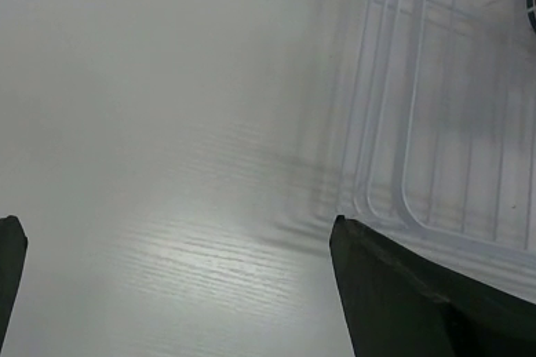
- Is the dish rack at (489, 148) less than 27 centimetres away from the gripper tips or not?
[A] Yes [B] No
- B
